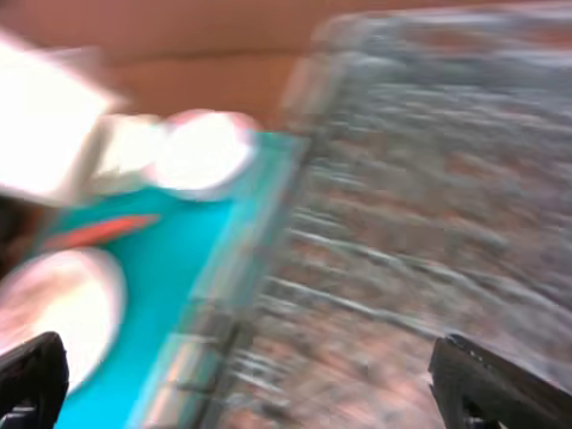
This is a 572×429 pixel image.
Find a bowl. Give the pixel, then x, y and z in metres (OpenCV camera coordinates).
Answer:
(194,149), at (-0.115, -0.080, 0.473)

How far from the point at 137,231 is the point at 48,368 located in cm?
43.2

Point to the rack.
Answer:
(444, 238)

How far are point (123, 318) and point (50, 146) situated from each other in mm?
267

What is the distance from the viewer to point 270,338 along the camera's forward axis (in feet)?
1.15

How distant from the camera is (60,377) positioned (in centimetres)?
8.8

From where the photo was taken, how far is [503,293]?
0.32 m

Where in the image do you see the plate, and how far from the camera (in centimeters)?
(50,311), 44.5 centimeters

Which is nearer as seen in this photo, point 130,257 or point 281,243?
point 281,243

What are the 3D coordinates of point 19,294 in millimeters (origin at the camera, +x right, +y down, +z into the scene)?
(-348, 105, 474)

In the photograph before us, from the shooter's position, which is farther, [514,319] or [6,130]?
[514,319]

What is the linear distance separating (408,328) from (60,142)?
29.0 centimetres

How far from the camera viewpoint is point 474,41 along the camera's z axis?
0.39m

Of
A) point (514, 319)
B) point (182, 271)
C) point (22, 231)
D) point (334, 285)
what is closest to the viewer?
point (514, 319)

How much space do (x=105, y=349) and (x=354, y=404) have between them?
0.865 ft

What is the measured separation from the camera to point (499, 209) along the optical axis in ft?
1.18

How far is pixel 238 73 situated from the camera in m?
0.63

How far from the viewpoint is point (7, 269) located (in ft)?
1.72

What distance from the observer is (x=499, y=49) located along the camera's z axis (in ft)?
1.25

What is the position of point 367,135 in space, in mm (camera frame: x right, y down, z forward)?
(89, -88, 441)
